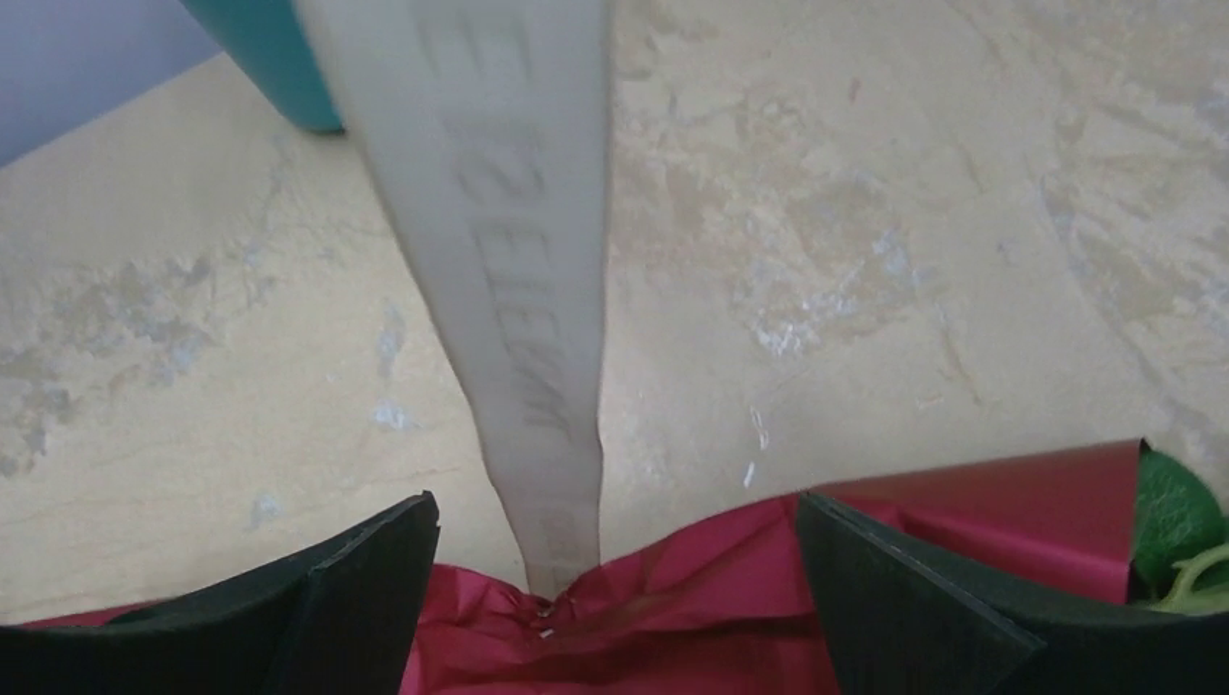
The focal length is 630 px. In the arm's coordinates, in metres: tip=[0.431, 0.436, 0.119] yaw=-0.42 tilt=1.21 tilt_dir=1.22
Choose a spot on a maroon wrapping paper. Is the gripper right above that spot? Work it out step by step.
Maroon wrapping paper: at (689, 618)
Spot straight below the gripper: (670, 569)
Offset right in the image ≈ 0.013 m
Offset up in the image ≈ -0.023 m
Image right, in the arm's axes = (cos(yaw), sin(yaw)) = (cos(-0.42), sin(-0.42)) = (0.913, -0.408)
Image up, in the arm's axes = (-sin(yaw), cos(yaw)) = (0.408, 0.913)
Move = offset right · image right + offset up · image up = 0.013 · (0.913, -0.408) + (-0.023) · (0.408, 0.913) = (0.002, -0.026) m
New position = tip + move = (0.431, 0.436) + (0.002, -0.026) = (0.433, 0.410) m
Length of the move = √(0.002² + (-0.026)²) = 0.026 m
Lined up (within 0.02 m)? 0.026 ≥ 0.02, so no
